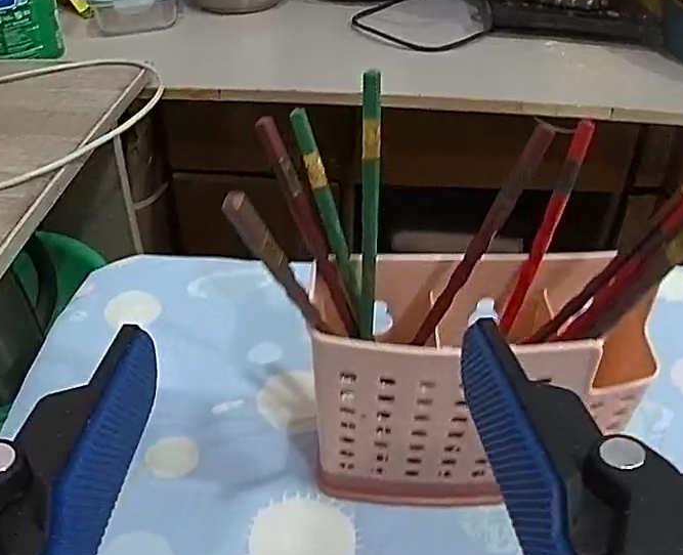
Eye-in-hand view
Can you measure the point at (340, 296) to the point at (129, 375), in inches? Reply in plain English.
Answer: The 3D distance between the point at (340, 296) and the point at (129, 375) comes to 8.9 inches.
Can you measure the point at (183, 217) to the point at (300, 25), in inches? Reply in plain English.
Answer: The 3D distance between the point at (183, 217) and the point at (300, 25) comes to 14.1 inches.
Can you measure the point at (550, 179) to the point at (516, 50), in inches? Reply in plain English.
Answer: The 3D distance between the point at (550, 179) and the point at (516, 50) comes to 7.7 inches.
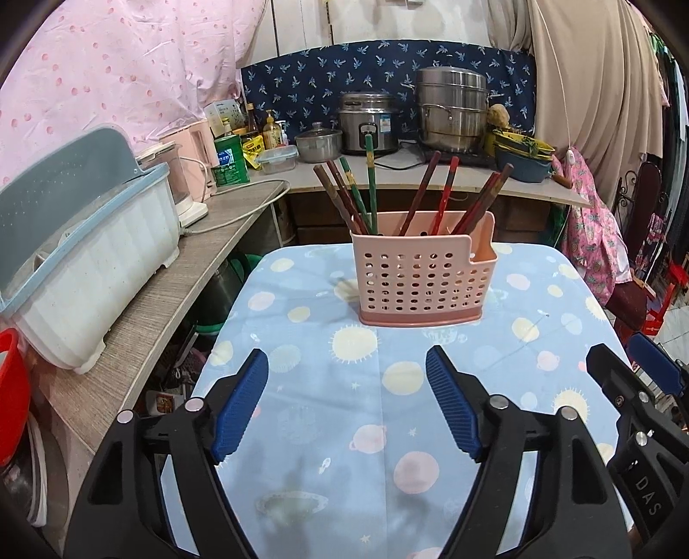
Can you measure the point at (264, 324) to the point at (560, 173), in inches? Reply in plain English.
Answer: The 3D distance between the point at (264, 324) and the point at (560, 173) comes to 49.8 inches.
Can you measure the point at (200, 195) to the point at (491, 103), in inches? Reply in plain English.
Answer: The 3D distance between the point at (200, 195) and the point at (491, 103) comes to 47.7 inches.
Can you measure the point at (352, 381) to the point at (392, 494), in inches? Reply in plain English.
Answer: The 3D distance between the point at (352, 381) and the point at (392, 494) comes to 5.8 inches.
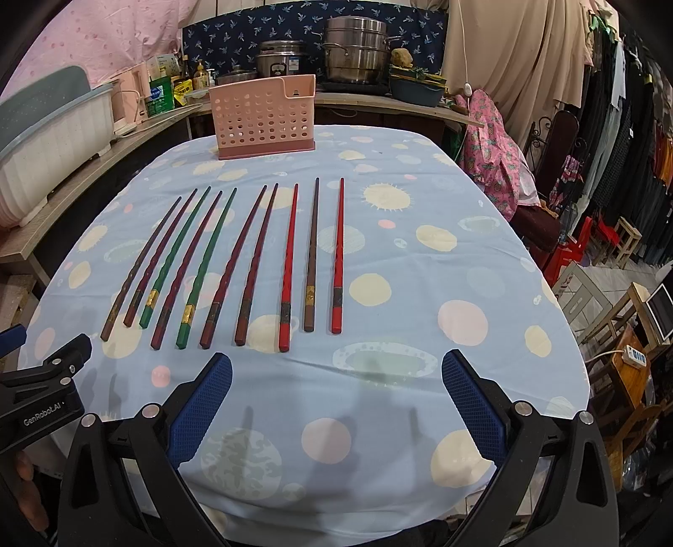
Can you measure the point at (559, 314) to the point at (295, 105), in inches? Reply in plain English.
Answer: The 3D distance between the point at (559, 314) and the point at (295, 105) comes to 18.9 inches.
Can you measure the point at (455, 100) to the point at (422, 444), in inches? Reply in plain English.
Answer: The 3D distance between the point at (455, 100) and the point at (422, 444) comes to 56.9 inches.
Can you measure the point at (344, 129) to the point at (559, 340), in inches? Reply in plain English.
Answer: The 3D distance between the point at (344, 129) and the point at (559, 340) comes to 23.0 inches.
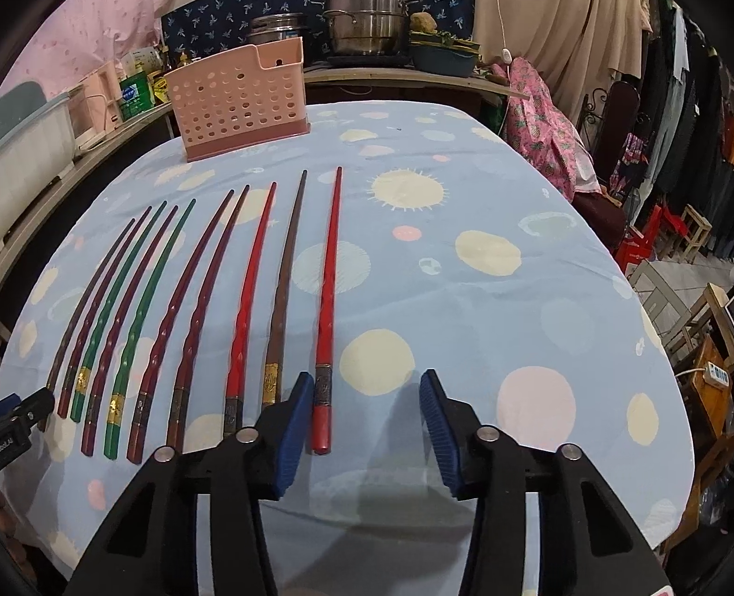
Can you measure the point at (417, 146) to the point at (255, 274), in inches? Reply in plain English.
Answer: The 3D distance between the point at (417, 146) and the point at (255, 274) comes to 9.4 inches.
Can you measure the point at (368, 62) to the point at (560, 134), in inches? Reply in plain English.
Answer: The 3D distance between the point at (368, 62) and the point at (560, 134) comes to 27.9 inches.
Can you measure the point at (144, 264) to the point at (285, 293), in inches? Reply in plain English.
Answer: The 3D distance between the point at (144, 264) and the point at (285, 293) comes to 5.6 inches.
